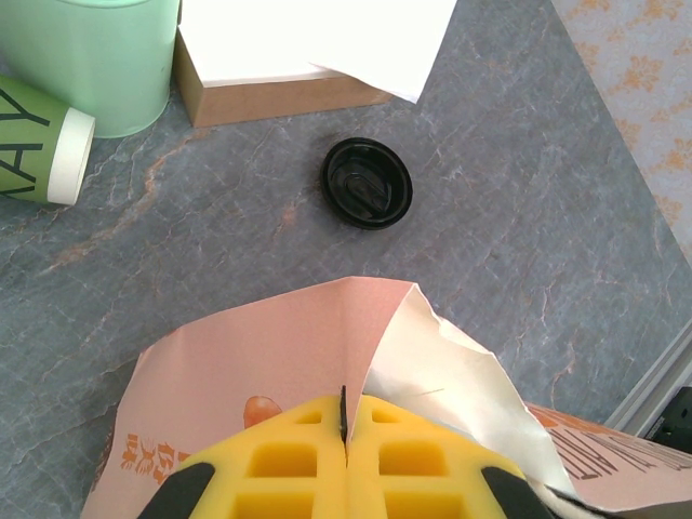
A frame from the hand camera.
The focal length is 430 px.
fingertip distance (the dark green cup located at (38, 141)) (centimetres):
25
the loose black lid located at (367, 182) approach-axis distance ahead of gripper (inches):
13
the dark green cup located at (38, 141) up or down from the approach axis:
up
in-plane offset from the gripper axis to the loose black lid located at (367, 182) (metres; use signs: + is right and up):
(0.02, -0.04)
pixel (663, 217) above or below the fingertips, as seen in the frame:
above
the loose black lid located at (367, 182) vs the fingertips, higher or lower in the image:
higher
